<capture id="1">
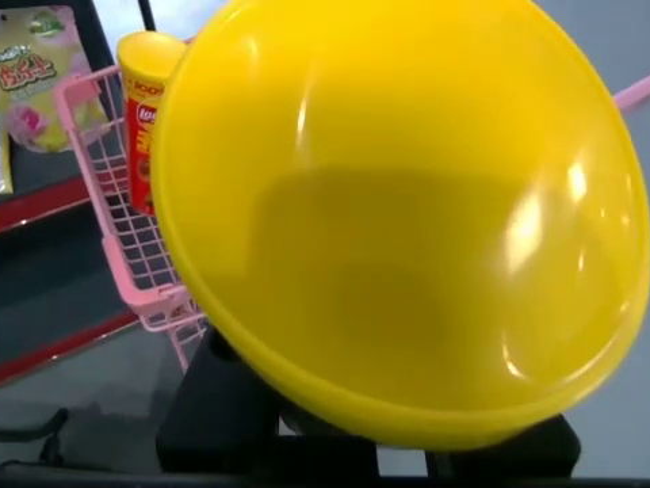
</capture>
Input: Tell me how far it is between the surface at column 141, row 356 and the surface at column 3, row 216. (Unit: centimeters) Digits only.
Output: 51.1
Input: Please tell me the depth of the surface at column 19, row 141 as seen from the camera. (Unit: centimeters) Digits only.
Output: 68.5
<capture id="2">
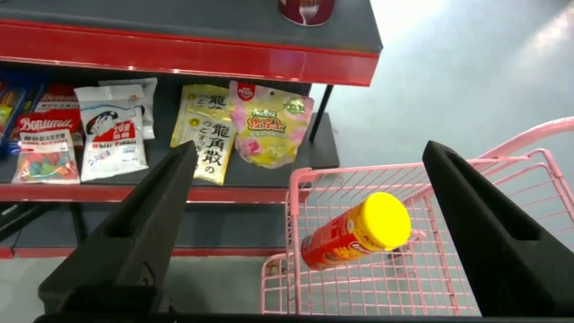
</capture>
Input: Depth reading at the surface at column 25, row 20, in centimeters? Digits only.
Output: 28.7
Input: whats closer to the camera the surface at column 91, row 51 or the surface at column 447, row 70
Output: surface at column 91, row 51
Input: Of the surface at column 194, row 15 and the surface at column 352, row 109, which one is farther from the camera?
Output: surface at column 352, row 109
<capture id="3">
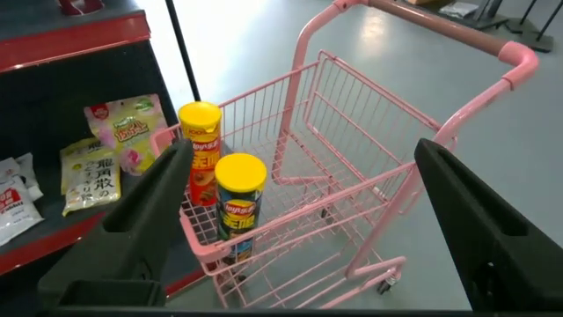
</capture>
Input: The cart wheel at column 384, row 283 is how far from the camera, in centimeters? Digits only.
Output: 101.4
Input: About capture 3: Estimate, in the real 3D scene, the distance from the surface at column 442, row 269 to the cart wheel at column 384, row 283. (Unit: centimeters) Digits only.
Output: 29.7
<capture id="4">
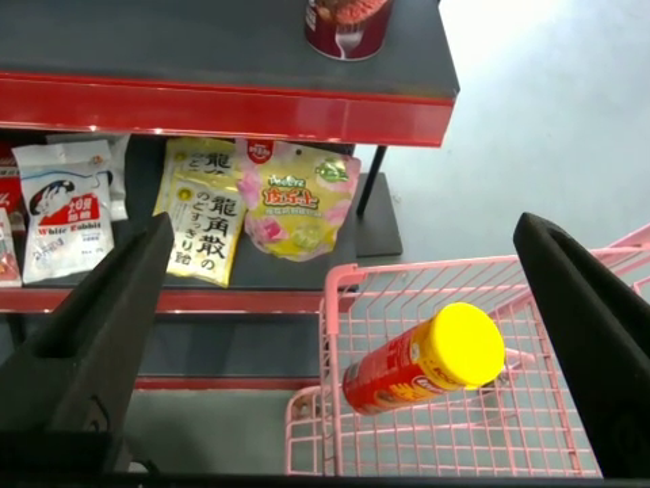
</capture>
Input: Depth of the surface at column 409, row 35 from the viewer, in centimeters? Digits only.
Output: 36.8
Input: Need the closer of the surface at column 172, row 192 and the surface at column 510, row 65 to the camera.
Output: surface at column 172, row 192
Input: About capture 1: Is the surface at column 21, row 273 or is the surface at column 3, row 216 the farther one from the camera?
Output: surface at column 21, row 273
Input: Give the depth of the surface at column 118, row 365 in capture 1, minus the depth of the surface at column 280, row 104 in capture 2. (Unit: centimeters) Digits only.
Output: 45.4
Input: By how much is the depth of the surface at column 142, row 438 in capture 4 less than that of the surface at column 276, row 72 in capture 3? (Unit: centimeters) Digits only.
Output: 118.1
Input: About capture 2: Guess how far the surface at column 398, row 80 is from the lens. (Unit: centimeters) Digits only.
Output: 171.8
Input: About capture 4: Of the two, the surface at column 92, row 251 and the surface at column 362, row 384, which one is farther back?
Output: surface at column 92, row 251
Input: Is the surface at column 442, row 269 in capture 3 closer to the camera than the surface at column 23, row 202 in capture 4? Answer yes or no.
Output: no
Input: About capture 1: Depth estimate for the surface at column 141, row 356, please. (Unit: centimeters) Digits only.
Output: 105.5
